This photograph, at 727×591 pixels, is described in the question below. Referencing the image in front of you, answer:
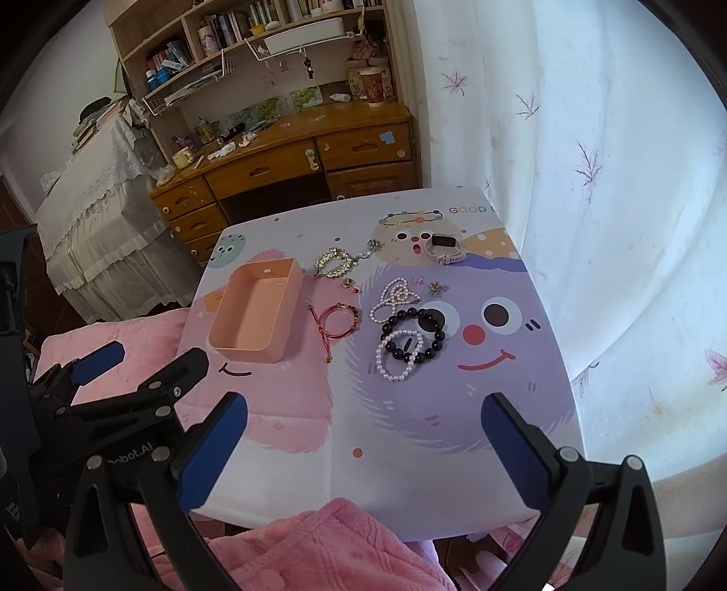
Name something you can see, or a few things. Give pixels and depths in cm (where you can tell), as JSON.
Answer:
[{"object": "red cord bracelet", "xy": [338, 320]}, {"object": "black bead bracelet", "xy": [430, 353]}, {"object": "white pearl bracelet", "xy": [396, 358]}, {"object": "empty peach box", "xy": [256, 310], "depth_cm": 47.1}]

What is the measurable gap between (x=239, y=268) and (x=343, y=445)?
0.36m

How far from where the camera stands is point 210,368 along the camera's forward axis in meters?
0.42

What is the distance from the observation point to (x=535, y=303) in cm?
38.2

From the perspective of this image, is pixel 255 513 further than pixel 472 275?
No

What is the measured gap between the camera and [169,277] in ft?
3.98

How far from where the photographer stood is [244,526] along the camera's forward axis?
272mm

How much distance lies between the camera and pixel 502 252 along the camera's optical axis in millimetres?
451

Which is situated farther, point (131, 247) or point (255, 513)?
point (131, 247)

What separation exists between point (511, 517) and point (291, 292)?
1.509 feet

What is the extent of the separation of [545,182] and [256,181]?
101.2 cm

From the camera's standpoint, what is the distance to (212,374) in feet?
1.36

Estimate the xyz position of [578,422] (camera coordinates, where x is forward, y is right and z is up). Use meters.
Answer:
(0.271, 0.288, -0.148)

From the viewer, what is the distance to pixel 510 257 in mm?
441

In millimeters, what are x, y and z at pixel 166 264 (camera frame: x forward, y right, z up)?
(1178, -1042, 256)

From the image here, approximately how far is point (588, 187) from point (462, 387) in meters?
0.29

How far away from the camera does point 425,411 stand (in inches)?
13.04

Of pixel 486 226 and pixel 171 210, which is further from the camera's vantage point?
pixel 171 210
